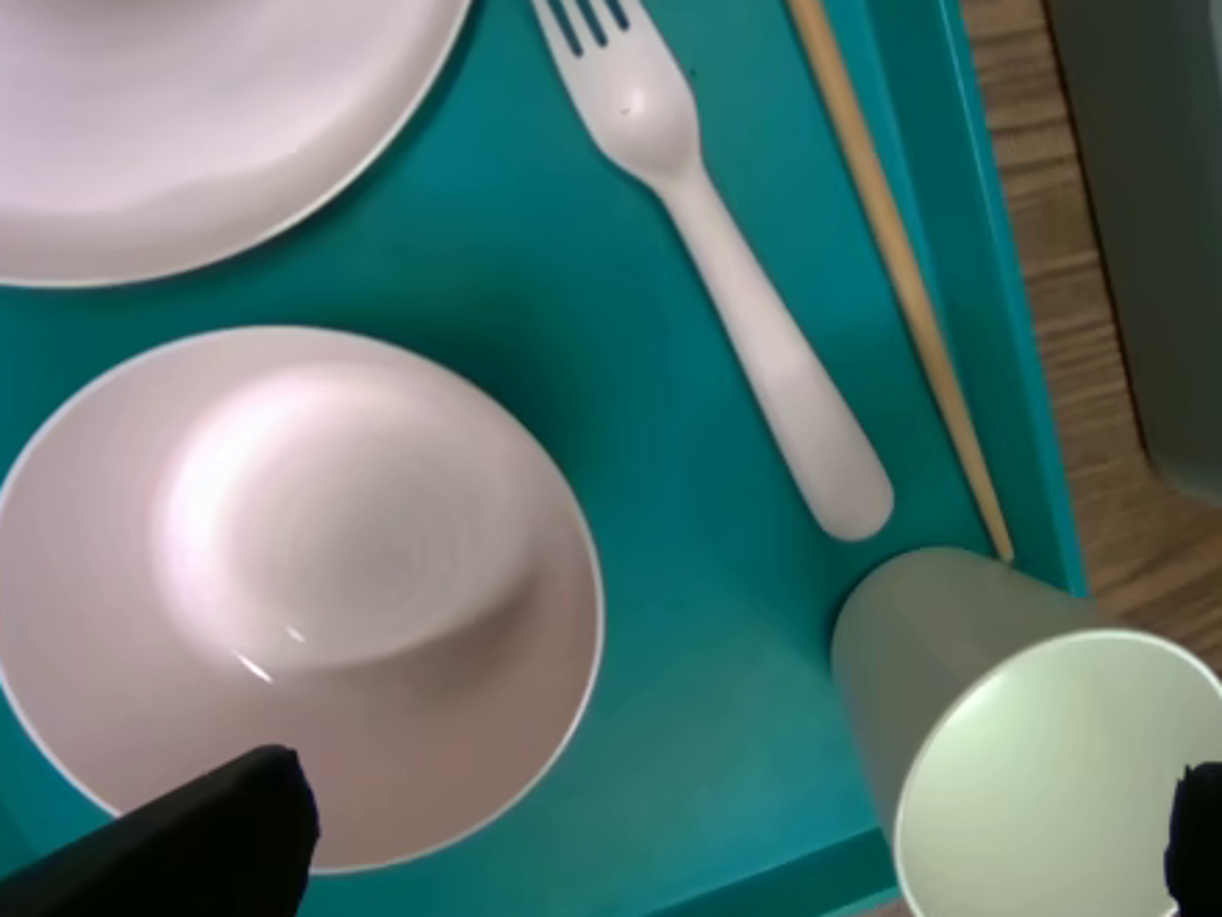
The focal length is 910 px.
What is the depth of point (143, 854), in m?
0.069
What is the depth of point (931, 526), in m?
0.252
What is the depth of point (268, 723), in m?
0.216
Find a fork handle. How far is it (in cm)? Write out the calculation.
Location: (826, 445)
Opposite edges: (690, 176), (869, 534)
Size in pixels = √((869 − 690)² + (534 − 176)²) = 400 px
Real size ≈ 10.2 cm
Distance from the camera = focal length × real size / size in pixels = 910 × 10.2 / 400 = 23.2 cm
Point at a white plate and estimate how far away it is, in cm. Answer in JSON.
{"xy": [115, 123], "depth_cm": 19.3}
